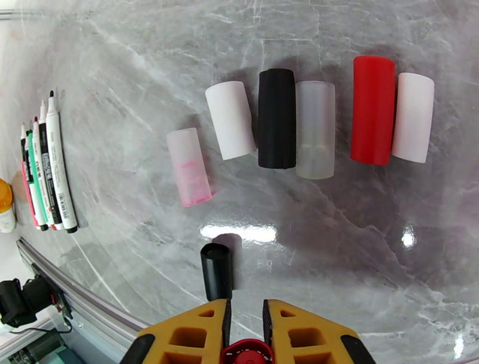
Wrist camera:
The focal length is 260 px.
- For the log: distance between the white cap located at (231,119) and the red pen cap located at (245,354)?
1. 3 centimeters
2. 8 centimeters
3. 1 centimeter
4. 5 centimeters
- 2.
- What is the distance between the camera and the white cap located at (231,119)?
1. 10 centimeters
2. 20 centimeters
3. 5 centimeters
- 1.
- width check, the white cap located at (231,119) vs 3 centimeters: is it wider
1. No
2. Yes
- 1.
